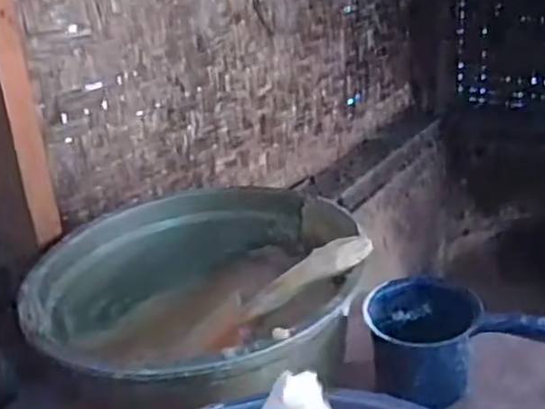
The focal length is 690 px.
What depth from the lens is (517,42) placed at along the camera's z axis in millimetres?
1981

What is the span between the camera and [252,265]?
3.572 feet

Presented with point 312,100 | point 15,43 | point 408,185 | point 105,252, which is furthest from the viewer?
point 408,185

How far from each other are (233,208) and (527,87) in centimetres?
130.5

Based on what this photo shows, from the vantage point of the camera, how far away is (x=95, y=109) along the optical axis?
3.711 ft

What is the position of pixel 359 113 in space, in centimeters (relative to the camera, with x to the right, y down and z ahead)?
(24.0, -24.6, 186.7)

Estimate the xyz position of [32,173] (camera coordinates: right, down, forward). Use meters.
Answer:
(-0.311, -0.040, 0.957)

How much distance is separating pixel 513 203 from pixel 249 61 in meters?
1.094

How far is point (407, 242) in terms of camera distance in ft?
6.544

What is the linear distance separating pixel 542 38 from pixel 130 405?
1.585 meters

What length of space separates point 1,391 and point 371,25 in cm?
124.5

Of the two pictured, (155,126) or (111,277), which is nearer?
(111,277)

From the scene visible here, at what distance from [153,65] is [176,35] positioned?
2.98 inches

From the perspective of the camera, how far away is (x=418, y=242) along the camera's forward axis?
6.788ft

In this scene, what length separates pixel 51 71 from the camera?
3.491 feet

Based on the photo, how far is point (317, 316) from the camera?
31.08 inches

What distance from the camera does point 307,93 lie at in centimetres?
160.6

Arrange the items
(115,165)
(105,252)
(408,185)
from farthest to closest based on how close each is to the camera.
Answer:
(408,185), (115,165), (105,252)

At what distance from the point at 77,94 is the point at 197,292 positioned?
35.4 cm

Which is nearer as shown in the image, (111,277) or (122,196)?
(111,277)

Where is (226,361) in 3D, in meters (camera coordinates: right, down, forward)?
(-0.045, 0.160, 0.705)

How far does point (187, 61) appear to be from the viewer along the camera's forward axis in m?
1.265

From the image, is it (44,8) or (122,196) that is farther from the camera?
(122,196)
